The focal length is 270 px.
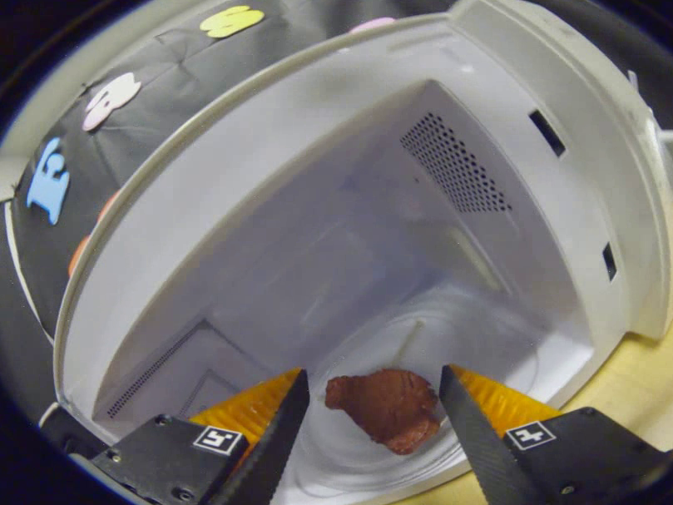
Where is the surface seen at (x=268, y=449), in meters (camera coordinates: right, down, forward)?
(-0.026, 0.075, 0.065)

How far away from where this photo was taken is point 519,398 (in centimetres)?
7.5

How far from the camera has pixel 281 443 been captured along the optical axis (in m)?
0.08

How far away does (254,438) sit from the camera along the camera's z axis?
0.07 metres

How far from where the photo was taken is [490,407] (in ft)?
0.24

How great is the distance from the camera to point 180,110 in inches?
19.47

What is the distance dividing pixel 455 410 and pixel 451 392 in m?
0.01

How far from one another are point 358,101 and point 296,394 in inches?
5.67

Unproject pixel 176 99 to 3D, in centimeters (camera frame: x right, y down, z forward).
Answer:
(-43.1, -45.9, 49.0)

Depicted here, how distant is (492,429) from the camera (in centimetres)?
5.9

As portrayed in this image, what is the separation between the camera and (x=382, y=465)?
141 mm

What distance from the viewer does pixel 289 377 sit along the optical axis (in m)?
0.13

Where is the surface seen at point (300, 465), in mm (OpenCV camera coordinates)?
(-43, 235, 180)

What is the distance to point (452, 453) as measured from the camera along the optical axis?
0.11 meters
